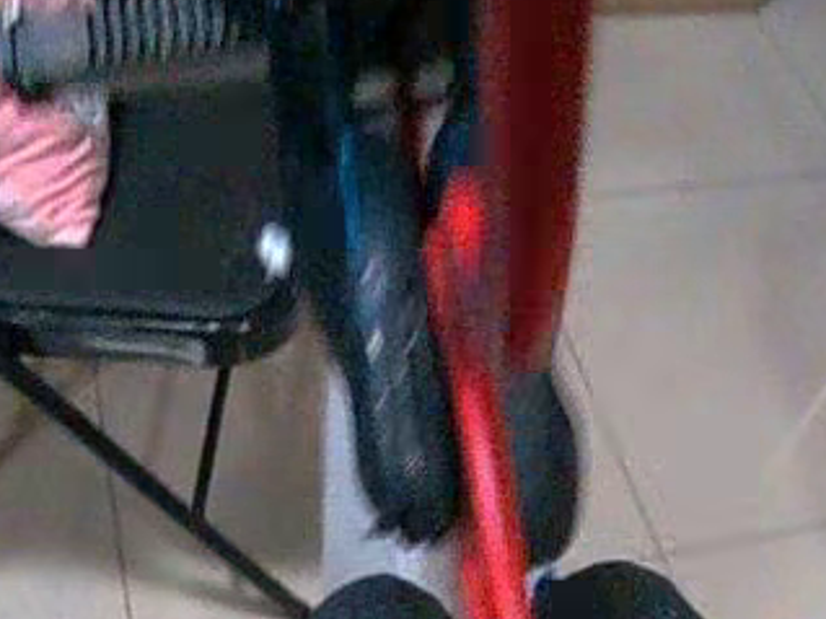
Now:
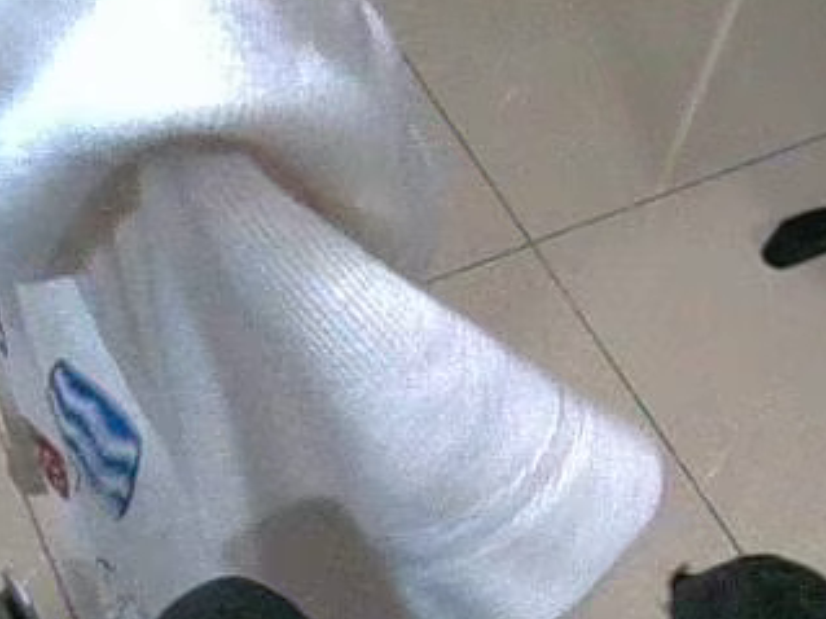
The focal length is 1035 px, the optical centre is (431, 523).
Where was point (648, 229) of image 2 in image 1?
[777, 562]
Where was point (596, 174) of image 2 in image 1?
[735, 498]
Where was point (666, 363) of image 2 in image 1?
out of view
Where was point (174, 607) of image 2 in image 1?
on the gripper
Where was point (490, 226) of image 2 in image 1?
[626, 531]
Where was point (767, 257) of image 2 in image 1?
out of view
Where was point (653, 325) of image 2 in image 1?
out of view
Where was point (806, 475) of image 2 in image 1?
out of view
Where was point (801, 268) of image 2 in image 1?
out of view
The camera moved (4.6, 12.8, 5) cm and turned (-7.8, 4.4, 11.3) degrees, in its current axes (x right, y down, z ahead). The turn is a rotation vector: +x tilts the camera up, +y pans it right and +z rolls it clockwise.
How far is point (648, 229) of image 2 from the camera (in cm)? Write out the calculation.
Match in image 1: (777, 562)
Lens distortion: small
Corrected for the turn = (777, 562) rotated by (7.8, -4.4, -11.3) degrees = (681, 362)
Disparity in y = 362 − 229 = 133 px
Pixels from centre = 362 − 523 = -161 px
Depth = (focal length × move down − pixels from centre × move ahead) / disparity = (1035 × 12.8 − (-161) × 5) / 133 = (13248 − (-805)) / 133 = 14053 / 133 = 105.7 cm
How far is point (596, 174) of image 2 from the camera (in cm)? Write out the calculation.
Match in image 1: (735, 498)
Lens distortion: small
Corrected for the turn = (735, 498) rotated by (7.8, -4.4, -11.3) degrees = (630, 307)
Disparity in y = 307 − 174 = 133 px
Pixels from centre = 307 − 523 = -216 px
Depth = (focal length × move down − pixels from centre × move ahead) / disparity = (1035 × 12.8 − (-216) × 5) / 133 = (13248 − (-1080)) / 133 = 14328 / 133 = 107.7 cm
